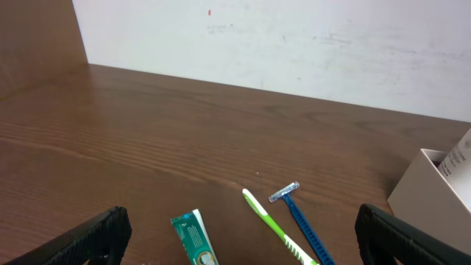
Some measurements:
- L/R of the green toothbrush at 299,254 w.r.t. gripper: right
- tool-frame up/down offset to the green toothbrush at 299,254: down 0.15 metres
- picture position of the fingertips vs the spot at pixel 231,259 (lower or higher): higher
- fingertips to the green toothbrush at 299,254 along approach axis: 0.09 metres
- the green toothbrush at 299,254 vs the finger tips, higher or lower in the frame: lower
